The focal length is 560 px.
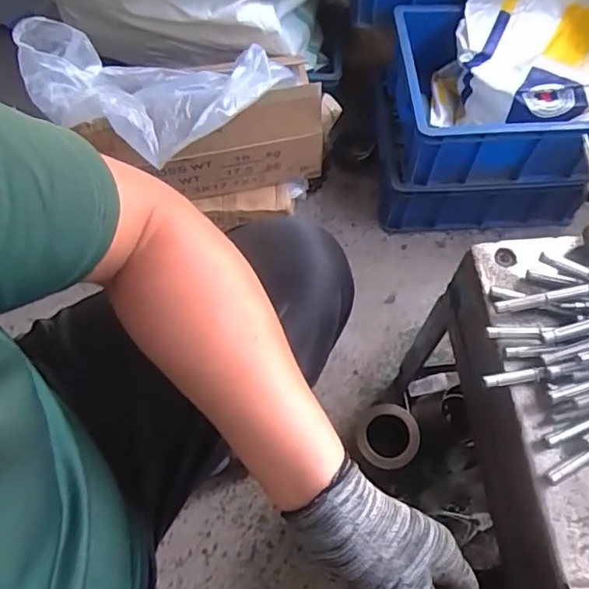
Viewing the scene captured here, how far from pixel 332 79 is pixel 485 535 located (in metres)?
0.832

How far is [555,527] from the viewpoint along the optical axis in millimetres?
448

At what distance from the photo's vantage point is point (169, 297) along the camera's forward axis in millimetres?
414

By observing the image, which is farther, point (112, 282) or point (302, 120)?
point (302, 120)

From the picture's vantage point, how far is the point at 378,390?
0.941 metres

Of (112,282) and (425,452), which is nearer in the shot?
(112,282)

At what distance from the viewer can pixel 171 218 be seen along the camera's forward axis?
42.6cm

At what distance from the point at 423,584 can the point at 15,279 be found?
32.1 cm

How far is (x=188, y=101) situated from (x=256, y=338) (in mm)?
460

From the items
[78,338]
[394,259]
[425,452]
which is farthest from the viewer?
[394,259]

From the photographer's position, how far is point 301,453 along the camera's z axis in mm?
399

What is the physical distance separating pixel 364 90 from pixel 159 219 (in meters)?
0.909

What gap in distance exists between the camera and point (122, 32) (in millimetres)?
1022

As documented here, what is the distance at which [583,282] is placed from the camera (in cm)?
51.4

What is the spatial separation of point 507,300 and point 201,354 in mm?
288

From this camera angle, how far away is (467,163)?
90.7 cm

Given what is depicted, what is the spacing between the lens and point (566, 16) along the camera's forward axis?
94.3 centimetres

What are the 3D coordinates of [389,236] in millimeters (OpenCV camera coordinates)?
(183, -113, 1068)

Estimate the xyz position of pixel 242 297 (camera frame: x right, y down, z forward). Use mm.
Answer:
(-39, 2, 427)

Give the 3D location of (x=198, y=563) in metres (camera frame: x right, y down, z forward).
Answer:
(-0.138, 0.390, 0.842)

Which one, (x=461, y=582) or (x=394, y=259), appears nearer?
(x=461, y=582)

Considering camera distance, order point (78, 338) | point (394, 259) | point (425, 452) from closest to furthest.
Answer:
point (78, 338), point (425, 452), point (394, 259)

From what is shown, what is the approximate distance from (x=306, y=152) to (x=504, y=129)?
31.8cm
